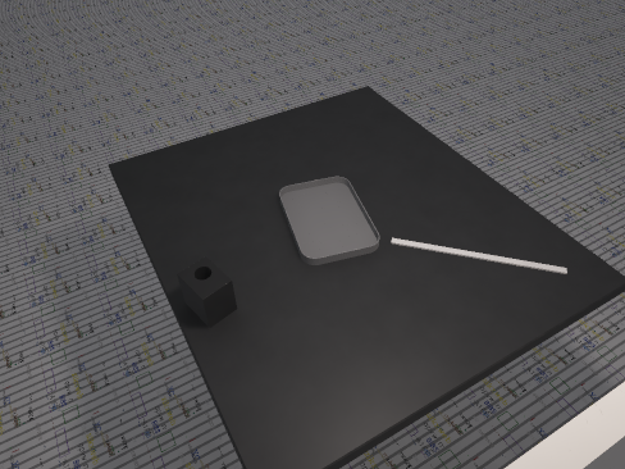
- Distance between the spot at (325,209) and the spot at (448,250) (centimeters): 22.9 centimetres
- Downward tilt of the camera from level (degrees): 45 degrees
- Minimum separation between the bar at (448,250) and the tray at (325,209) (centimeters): 2.0 centimetres
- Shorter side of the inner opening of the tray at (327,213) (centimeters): 13.4 centimetres
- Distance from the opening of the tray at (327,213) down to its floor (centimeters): 1.4 centimetres
